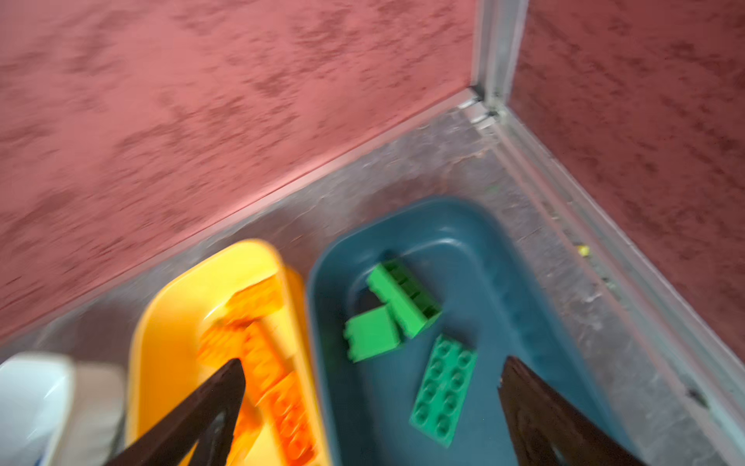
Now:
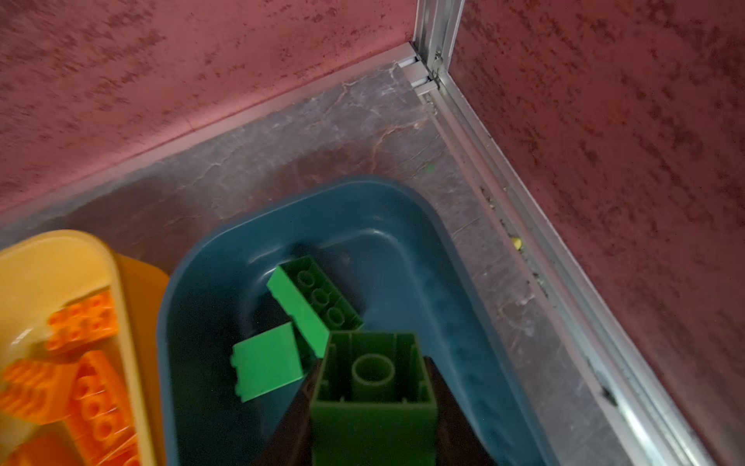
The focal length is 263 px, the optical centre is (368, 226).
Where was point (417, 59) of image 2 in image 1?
[477, 100]
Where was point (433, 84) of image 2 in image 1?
[492, 119]
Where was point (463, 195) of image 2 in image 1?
[524, 209]
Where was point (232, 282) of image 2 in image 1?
[343, 277]
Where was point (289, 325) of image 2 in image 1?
[385, 308]
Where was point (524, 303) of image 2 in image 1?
[590, 300]
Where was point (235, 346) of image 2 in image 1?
[347, 322]
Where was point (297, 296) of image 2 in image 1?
[391, 287]
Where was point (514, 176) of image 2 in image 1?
[578, 191]
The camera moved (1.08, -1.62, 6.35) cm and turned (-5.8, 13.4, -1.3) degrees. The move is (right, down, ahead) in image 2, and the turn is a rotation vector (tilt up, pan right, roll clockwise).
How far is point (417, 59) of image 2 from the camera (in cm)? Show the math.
Same point in image 1: (477, 100)
Lens distortion: small, but non-square pixels can throw off triangulation
Depth by eye: about 29.9 cm
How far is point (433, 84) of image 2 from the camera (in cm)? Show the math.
Same point in image 1: (492, 119)
Lens distortion: small, but non-square pixels can throw off triangulation
Depth by eye: about 28.2 cm
